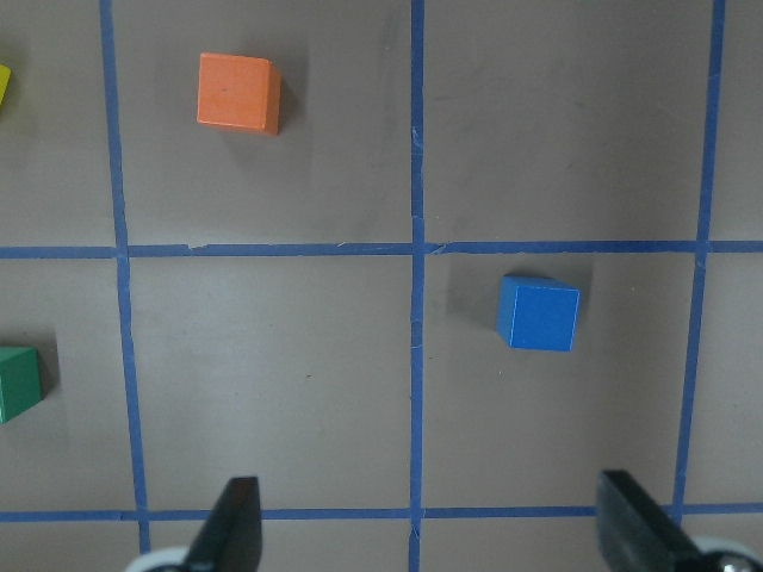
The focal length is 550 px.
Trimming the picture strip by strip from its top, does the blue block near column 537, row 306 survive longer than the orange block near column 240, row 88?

yes

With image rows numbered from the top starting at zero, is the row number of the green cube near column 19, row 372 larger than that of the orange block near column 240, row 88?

yes

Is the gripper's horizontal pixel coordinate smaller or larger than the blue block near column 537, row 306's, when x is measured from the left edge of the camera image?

smaller

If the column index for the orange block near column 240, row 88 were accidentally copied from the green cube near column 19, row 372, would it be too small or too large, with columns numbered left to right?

too small

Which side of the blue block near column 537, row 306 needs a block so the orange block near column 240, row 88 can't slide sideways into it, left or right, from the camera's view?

left

